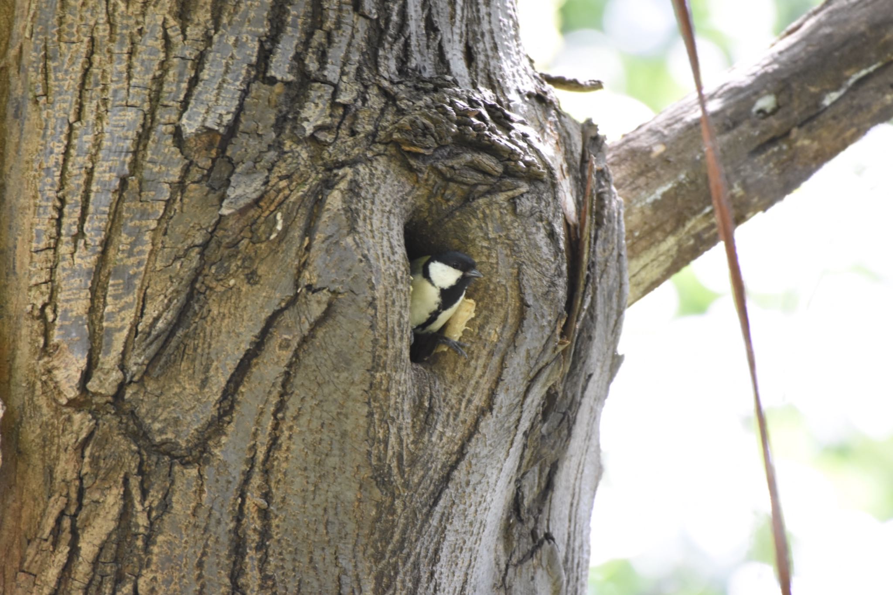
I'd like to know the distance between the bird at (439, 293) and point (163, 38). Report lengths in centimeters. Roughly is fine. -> They're about 21 cm apart.
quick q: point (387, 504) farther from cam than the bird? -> nope
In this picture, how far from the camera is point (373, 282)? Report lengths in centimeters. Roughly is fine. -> Point (373, 282) sits about 43 cm away.
